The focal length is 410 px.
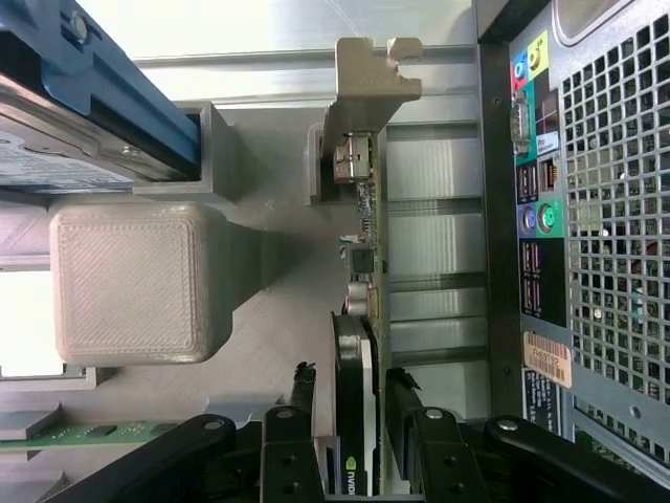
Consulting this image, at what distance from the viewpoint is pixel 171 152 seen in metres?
0.144

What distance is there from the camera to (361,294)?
0.143 metres

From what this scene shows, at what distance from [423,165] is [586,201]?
86 mm

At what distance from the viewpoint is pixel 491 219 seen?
20.1 centimetres

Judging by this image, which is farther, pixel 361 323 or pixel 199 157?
pixel 199 157

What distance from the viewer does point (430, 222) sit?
0.219 m

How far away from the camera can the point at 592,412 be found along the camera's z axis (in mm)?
184

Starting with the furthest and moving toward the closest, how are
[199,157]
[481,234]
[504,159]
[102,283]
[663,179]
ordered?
[481,234], [504,159], [199,157], [663,179], [102,283]

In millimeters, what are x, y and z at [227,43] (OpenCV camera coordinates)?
(-55, -110, 212)

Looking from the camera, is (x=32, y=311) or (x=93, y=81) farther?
(x=32, y=311)

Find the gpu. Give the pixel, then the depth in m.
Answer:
(363,252), 0.140 m

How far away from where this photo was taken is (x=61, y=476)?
0.681 feet

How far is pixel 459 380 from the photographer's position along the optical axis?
0.221m

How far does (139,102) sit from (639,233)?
0.155 m

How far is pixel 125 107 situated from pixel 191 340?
73 mm

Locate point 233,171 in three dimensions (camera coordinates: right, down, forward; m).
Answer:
(-0.049, -0.041, 0.200)

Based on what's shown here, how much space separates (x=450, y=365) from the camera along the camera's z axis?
0.221 metres
